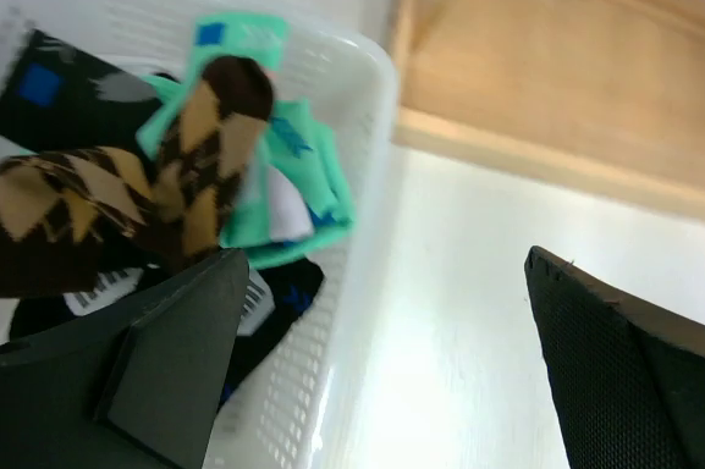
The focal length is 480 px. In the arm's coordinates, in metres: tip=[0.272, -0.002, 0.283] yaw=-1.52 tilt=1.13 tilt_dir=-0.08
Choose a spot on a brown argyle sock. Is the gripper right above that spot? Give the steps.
Brown argyle sock: pixel (182, 167)
Going straight down, the gripper lands at: (308, 290)
Error right in the picture ≈ -0.084 m
Error up in the picture ≈ 0.068 m
Picture right, in the arm's axes = (cos(yaw), sin(yaw)) = (cos(-1.52), sin(-1.52)) = (0.051, -0.999)
Picture up, in the arm's axes = (-sin(yaw), cos(yaw)) = (0.999, 0.051)
Move = error right × picture right + error up × picture up = -0.084 × (0.051, -0.999) + 0.068 × (0.999, 0.051) = (0.064, 0.087) m
Target = tip + move = (0.272, -0.002) + (0.064, 0.087) = (0.336, 0.085) m
Distance to move = √(0.064² + 0.087²) = 0.108 m
Lined up (within 0.02 m)? 0.108 ≥ 0.02, so no
